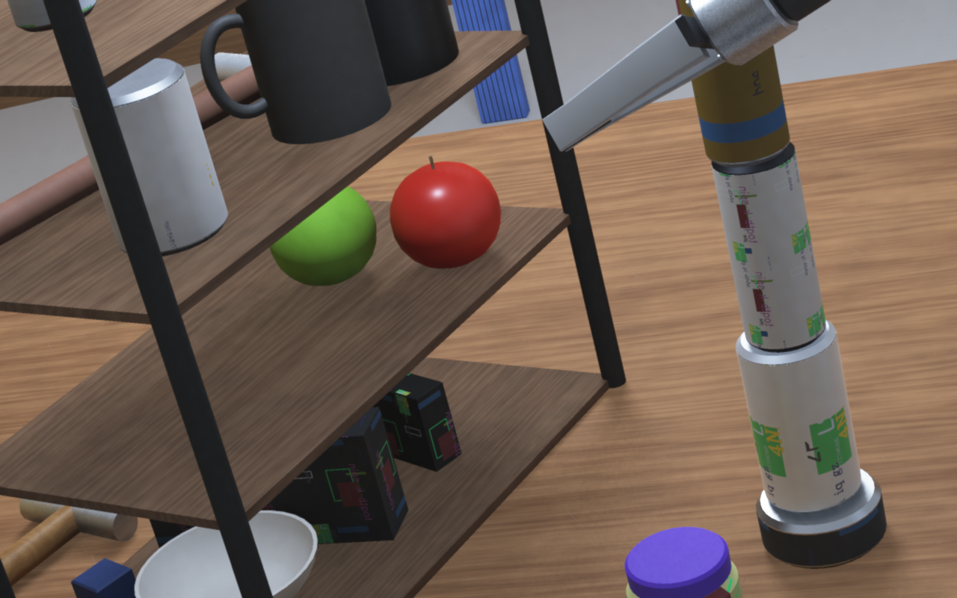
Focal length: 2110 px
**Question:** Where along the depth axis is the can at (825, 529), counting from the camera, in feet? Digits only.
**Answer:** 4.6

**Question:** Where along the depth axis is the hammer at (59, 533), counting from the camera, in feet? Digits only.
**Answer:** 5.4

**Question:** Where along the depth axis is the surface at (143, 117), counting from the camera, in feet? Digits only.
**Answer:** 4.3

**Question:** Where along the depth axis is the surface at (587, 180), counting from the camera, in feet? Digits only.
**Answer:** 6.9

**Question:** Where along the depth axis is the surface at (829, 400), counting from the camera, in feet? Digits only.
**Answer:** 4.5

**Question:** Where along the depth axis is the surface at (55, 53), counting from the camera, in feet? Digits only.
**Answer:** 4.2

**Question:** farther from camera: the surface at (715, 128) than the surface at (935, 98)? Return a boolean.
**Answer:** false

**Question:** How far off is the hammer at (59, 533) from the can at (825, 529), in feet? Digits only.
**Answer:** 2.0

